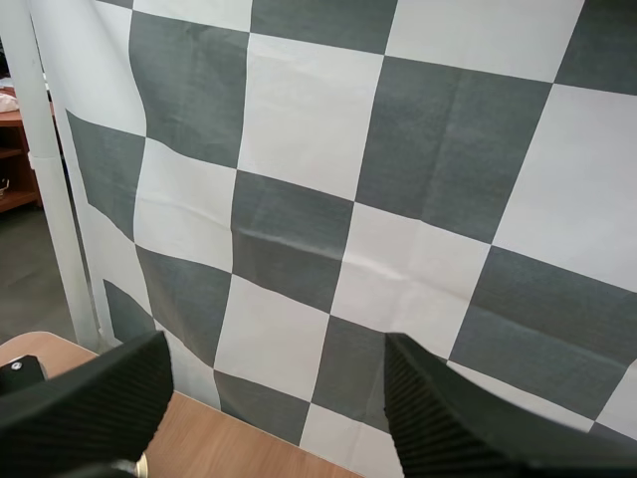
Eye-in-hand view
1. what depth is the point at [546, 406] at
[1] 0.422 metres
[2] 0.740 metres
[1]
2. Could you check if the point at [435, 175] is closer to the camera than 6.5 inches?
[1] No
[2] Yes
[1]
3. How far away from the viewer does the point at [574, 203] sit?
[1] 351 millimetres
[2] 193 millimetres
[1]
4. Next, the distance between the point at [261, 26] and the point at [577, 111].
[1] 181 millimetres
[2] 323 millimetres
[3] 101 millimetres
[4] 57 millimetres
[2]
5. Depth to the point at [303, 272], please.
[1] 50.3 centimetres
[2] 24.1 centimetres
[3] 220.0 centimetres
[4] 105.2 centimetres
[1]
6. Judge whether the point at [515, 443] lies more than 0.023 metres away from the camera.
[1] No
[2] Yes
[2]
